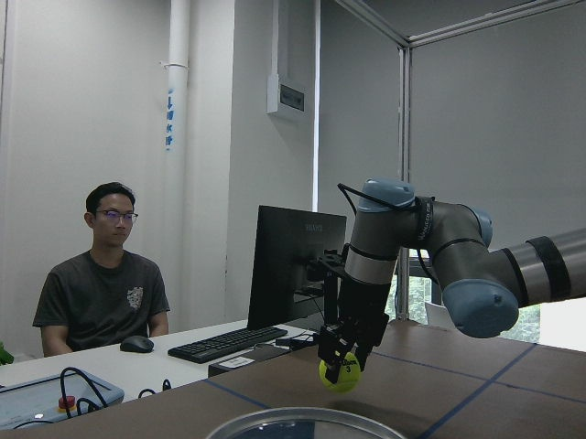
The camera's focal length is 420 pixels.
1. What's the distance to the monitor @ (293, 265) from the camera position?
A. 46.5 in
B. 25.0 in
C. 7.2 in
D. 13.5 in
A.
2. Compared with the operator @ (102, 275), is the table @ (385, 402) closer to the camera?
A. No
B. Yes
B.
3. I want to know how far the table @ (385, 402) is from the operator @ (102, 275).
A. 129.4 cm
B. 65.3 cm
A.
